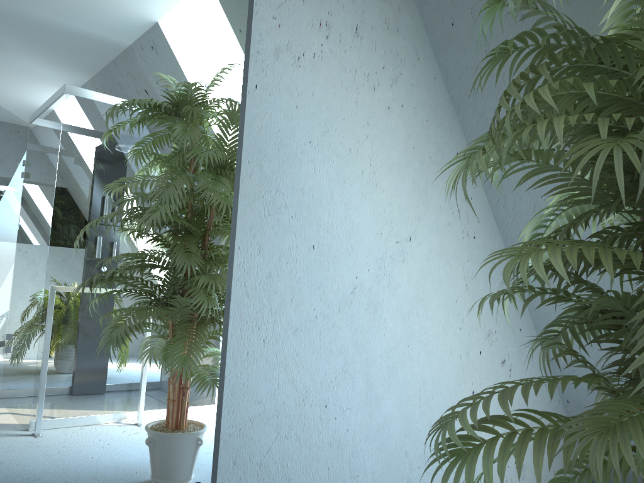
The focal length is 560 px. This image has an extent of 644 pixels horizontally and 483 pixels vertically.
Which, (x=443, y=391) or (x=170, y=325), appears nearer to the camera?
(x=170, y=325)

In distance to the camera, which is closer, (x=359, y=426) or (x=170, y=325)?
(x=170, y=325)

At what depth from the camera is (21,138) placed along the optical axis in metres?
1.30

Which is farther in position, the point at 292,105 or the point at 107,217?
the point at 292,105

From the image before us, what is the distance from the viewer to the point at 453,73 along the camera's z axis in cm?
219

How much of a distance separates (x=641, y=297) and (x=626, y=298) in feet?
0.51

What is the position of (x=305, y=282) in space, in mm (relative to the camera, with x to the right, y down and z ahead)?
(-51, 132, 1781)

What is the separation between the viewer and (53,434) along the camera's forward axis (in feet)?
4.34

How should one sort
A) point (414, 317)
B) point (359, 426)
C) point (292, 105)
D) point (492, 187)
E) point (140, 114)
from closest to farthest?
1. point (140, 114)
2. point (292, 105)
3. point (359, 426)
4. point (414, 317)
5. point (492, 187)

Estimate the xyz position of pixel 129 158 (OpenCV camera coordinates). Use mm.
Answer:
(-502, -216, 1454)

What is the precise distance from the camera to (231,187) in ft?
5.38

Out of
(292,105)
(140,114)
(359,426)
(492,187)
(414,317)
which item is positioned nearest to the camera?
(140,114)

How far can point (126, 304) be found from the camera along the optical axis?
4.72 feet

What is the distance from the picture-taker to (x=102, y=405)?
1.40m

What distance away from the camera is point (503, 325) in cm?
245

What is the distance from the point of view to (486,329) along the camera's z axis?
93.5 inches

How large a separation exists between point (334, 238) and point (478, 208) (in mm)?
805

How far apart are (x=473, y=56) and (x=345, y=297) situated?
1.03m

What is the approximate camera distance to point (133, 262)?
145 centimetres

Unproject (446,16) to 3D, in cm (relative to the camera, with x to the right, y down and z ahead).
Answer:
(47, -84, 209)

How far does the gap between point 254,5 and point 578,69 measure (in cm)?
98

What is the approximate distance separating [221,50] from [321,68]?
1.20 feet

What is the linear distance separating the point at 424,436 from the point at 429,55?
147 centimetres
